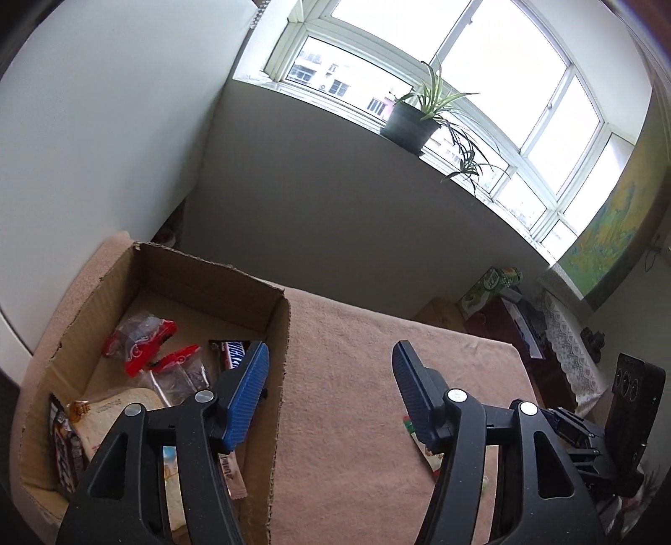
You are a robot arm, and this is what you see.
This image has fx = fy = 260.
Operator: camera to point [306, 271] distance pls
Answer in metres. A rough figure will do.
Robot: 0.88 m
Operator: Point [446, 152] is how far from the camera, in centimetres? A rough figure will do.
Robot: 133 cm
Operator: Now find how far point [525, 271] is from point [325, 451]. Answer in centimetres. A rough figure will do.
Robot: 123 cm
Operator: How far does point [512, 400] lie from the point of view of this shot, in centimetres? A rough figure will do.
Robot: 37 cm
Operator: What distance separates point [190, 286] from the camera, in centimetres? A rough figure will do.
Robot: 23 cm
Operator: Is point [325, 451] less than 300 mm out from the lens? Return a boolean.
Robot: true
